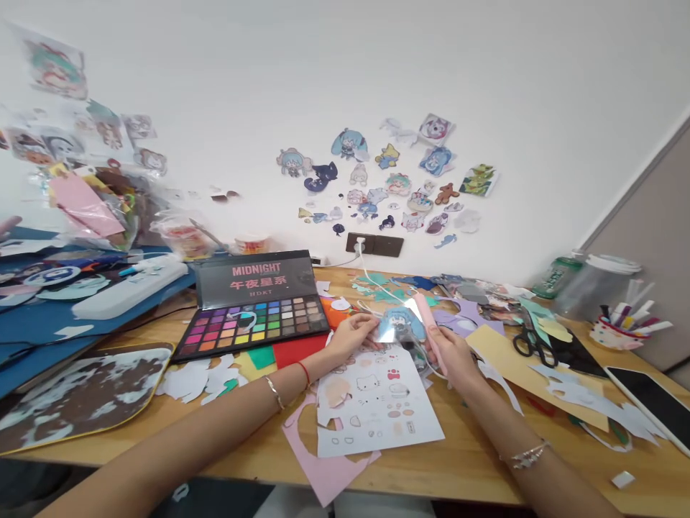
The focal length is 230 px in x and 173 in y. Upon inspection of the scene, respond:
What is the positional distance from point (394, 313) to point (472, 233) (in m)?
0.44

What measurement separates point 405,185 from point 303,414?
64.2 centimetres

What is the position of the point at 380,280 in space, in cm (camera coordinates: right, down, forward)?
(11.4, 8.8, 70.2)

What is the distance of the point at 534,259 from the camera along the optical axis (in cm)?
65.4

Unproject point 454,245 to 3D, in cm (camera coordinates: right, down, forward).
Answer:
(34.0, -5.7, 67.5)

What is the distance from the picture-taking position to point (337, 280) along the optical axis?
2.200 ft

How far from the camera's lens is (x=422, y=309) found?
1.309 feet

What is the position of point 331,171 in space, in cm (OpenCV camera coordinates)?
(-3.4, -30.2, 59.5)

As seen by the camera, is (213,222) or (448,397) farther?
(213,222)

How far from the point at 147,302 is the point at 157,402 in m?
0.24

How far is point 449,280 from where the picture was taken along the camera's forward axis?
2.252ft

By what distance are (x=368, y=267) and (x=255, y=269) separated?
355mm

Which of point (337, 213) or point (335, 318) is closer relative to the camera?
point (335, 318)

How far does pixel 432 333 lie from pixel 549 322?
15.74 inches

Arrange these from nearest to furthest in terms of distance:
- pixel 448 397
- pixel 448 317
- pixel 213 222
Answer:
pixel 448 397, pixel 448 317, pixel 213 222

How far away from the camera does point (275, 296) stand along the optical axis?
0.53 meters

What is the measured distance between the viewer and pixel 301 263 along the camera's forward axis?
567mm

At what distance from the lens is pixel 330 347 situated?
363mm

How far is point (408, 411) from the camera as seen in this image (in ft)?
0.98

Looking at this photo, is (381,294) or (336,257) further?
(336,257)

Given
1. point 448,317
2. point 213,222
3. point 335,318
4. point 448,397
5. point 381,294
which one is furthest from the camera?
point 213,222

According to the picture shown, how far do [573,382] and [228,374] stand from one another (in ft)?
1.84

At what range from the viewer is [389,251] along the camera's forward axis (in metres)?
0.71
